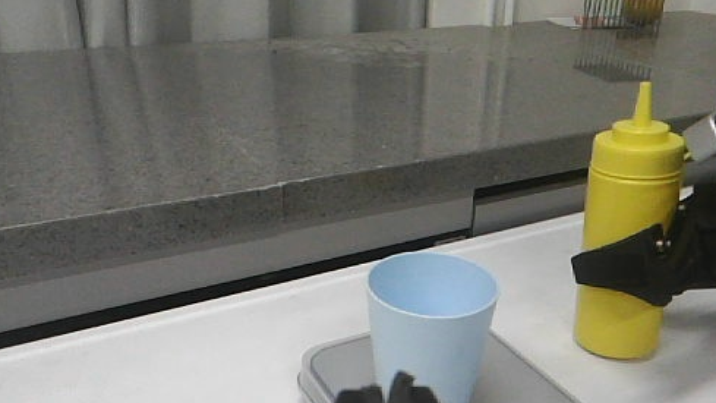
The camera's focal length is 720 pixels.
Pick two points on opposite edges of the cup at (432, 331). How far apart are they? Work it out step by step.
Real span ≈ 6.6 cm
Edges: (369, 315), (484, 344)
Span in pixels = √((484 − 369)² + (344 − 315)²) = 119 px
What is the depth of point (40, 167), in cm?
61.2
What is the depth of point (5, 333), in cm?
55.0
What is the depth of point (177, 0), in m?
1.16
